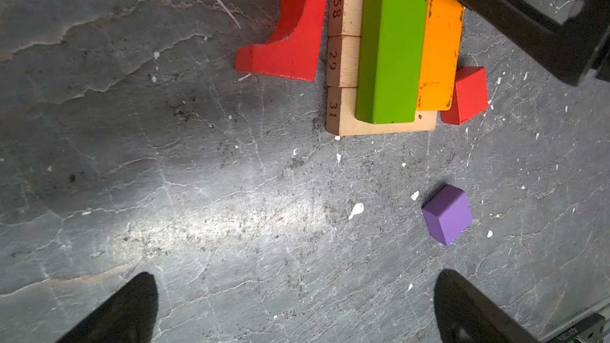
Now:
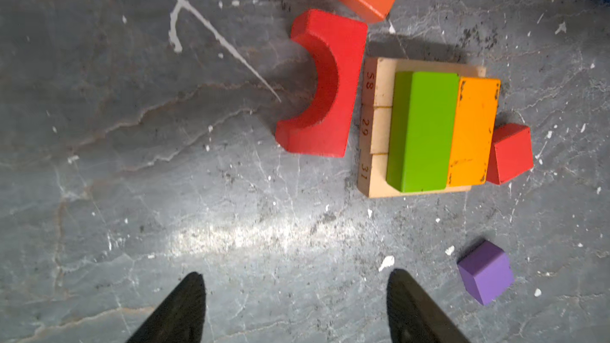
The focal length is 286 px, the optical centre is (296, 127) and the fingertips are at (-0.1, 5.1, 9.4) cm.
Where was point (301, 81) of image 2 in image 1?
[263, 5]
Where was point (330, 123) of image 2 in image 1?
[298, 41]
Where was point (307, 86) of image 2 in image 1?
[270, 12]
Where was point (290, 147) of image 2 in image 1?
[253, 67]
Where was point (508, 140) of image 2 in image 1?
[466, 79]
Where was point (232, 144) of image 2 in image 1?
[184, 76]
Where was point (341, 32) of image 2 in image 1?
out of view
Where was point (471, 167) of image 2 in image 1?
[439, 91]
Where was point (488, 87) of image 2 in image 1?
[455, 7]
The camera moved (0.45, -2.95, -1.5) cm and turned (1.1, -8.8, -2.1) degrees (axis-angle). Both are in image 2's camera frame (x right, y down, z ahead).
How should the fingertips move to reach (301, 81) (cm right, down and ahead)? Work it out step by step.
In image 1: (263, 5)
Lens distortion: small
Corrected for the turn = (263, 5) rotated by (-1.1, 8.8, 2.1) degrees = (311, 12)
Disparity in y = 12 − 81 = -69 px
Pixels from centre = 12 − 127 = -115 px
Depth = (focal length × move down − pixels from centre × move ahead) ÷ disparity = (286 × (-2.95) − (-115) × (-1.5)) ÷ (-69) = (-843.7 − 172.5) ÷ (-69) = -1016.2 ÷ (-69) = 14.7 cm
Right of the camera ≈ 0.2 cm
Down from the camera ≈ -2.2 cm
Offset = (right, down, depth) − fingertips = (0.2, -2.2, 14.7) − (-0.1, 5.1, 9.4) = (0.3, -7.3, 5.3) cm
Between the fingers? no
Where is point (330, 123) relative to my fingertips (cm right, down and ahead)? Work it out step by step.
In image 1: (298, 41)
Lens distortion: small
Corrected for the turn = (298, 41) rotated by (-1.1, 8.8, 2.1) degrees = (345, 47)
Disparity in y = 47 − 123 = -76 px
Pixels from centre = 47 − 127 = -80 px
Depth = (focal length × move down − pixels from centre × move ahead) ÷ disparity = (286 × (-2.95) − (-80) × (-1.5)) ÷ (-76) = (-843.7 − 120) ÷ (-76) = -963.7 ÷ (-76) = 12.7 cm
Right of the camera = (x − centre x) × depth ÷ focal length = (330 − 296) × 12.7 ÷ 286 = 1.5 cm
Down from the camera = (y − centre y) × depth ÷ focal length = (123 − 127) × 12.7 ÷ 286 = -0.2 cm
Offset = (right, down, depth) − fingertips = (1.5, -0.2, 12.7) − (-0.1, 5.1, 9.4) = (1.6, -5.3, 3.3) cm
Between the fingers? no
